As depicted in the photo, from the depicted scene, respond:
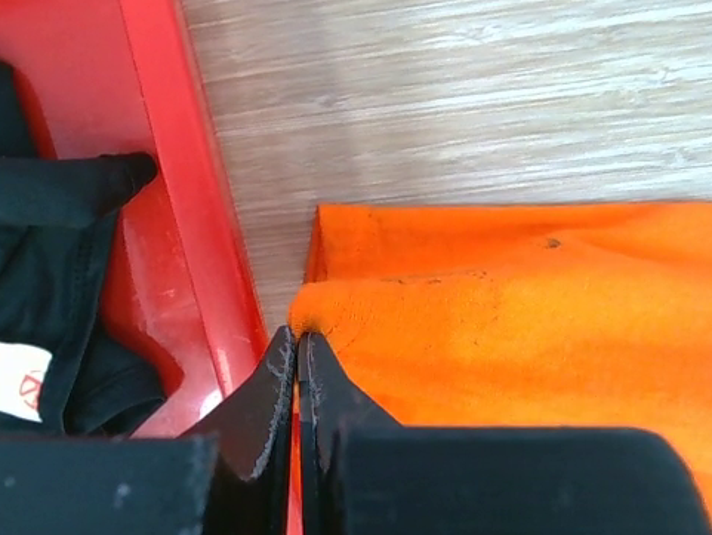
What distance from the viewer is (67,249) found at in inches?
8.46

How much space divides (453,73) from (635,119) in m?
0.07

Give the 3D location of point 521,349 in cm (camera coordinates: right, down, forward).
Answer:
(6.0, 3.0, 21.6)

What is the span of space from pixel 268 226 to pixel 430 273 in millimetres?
65

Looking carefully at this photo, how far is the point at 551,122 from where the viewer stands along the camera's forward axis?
21.6 cm

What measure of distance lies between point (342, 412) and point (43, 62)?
0.21 m

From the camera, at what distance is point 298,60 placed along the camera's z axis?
0.22 metres

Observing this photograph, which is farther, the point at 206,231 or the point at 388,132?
the point at 388,132

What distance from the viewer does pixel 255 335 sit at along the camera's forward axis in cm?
15.5

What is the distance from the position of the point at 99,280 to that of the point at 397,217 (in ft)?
0.38

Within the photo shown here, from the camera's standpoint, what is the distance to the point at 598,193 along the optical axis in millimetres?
217

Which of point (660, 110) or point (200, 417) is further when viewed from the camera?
point (200, 417)

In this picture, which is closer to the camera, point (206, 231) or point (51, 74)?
point (206, 231)

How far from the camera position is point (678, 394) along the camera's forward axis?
21.6 centimetres

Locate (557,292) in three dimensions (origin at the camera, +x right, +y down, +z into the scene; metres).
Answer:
(0.071, 0.009, 0.211)

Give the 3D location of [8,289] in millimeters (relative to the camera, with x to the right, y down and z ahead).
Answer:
(-129, 8, 206)

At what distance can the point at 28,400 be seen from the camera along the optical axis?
8.18 inches

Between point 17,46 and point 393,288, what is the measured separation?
0.18 metres

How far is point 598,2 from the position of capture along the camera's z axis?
0.21 metres

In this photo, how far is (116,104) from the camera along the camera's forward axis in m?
0.22

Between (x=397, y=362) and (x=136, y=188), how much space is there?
0.380ft
